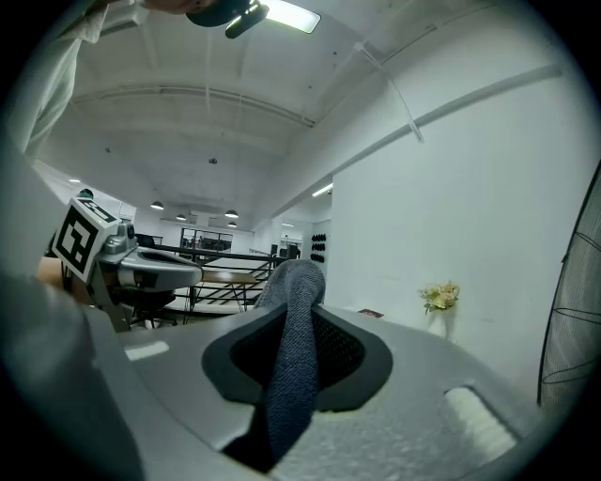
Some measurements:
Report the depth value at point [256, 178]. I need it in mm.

Its depth is about 4142 mm.

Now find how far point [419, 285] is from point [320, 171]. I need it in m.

My estimate is 1.628 m.

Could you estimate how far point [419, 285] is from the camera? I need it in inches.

26.3 in from the camera.

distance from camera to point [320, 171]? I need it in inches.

Somewhere near 68.9 in.

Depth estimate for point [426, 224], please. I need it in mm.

Looks like 677 mm.

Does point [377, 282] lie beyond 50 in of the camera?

No.

